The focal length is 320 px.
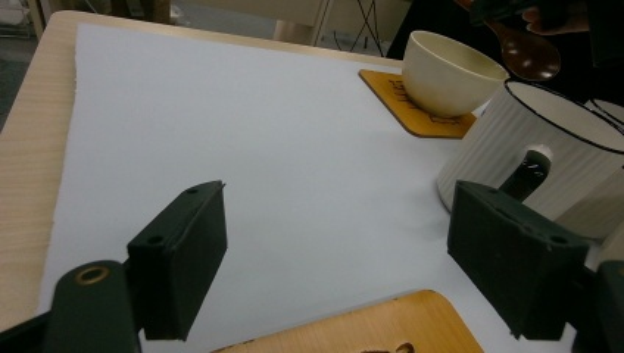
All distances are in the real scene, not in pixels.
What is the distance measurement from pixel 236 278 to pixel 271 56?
28.8 centimetres

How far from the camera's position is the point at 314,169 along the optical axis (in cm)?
24.6

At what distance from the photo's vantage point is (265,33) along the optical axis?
2.231 meters

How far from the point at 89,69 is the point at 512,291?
1.023 feet

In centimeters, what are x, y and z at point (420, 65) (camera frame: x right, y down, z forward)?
(11.9, -12.1, 34.6)

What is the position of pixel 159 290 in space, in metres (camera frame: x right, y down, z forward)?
(-0.032, 0.024, 0.066)

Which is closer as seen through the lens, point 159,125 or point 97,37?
point 159,125

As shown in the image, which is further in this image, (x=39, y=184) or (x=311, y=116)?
(x=311, y=116)

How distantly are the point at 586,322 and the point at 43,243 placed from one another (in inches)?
8.58

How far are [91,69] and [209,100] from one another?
0.311 feet

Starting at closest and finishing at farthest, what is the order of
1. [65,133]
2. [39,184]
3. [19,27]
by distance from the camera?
[39,184]
[65,133]
[19,27]

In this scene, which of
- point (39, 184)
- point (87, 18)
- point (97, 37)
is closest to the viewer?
point (39, 184)

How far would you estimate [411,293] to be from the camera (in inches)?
7.38

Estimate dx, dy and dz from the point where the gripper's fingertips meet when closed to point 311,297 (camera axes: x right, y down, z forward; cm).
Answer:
(-1.0, 5.6, 5.4)

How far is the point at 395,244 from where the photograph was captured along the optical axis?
8.37 inches

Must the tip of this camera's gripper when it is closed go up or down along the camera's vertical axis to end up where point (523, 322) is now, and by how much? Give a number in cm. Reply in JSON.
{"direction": "down", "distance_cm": 2.6}

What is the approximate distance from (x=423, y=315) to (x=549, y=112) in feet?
0.642

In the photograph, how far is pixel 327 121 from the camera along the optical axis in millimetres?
305

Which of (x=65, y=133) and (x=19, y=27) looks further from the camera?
(x=19, y=27)

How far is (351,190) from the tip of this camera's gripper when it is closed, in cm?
12.8

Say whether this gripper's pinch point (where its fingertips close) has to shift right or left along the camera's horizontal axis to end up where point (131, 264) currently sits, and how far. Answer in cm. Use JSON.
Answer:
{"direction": "left", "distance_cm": 4.6}

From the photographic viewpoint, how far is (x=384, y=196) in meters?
0.246

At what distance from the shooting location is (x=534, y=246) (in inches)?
2.68

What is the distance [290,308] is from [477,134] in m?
0.175

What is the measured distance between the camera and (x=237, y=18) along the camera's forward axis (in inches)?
91.65

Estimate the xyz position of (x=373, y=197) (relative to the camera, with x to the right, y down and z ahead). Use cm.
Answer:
(4.7, 1.6, 24.1)

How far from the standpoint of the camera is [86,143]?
201mm
